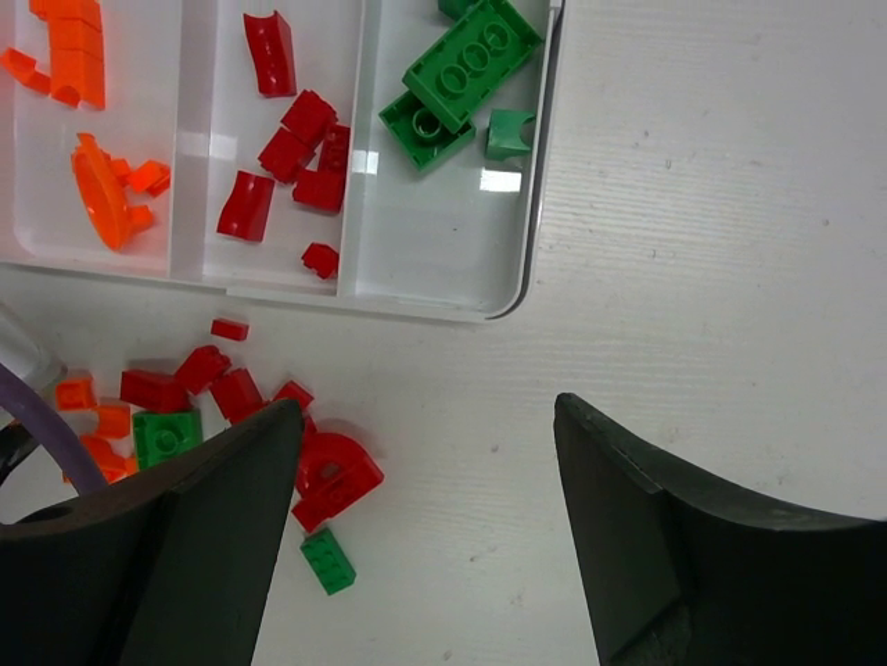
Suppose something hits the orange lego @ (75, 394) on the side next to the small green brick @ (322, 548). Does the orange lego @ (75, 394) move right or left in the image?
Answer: left
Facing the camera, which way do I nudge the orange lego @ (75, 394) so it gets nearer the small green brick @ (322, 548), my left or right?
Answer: left
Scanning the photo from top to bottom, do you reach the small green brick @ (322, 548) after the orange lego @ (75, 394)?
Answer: yes
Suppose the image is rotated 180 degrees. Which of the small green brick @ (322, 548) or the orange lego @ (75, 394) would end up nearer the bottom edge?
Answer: the orange lego
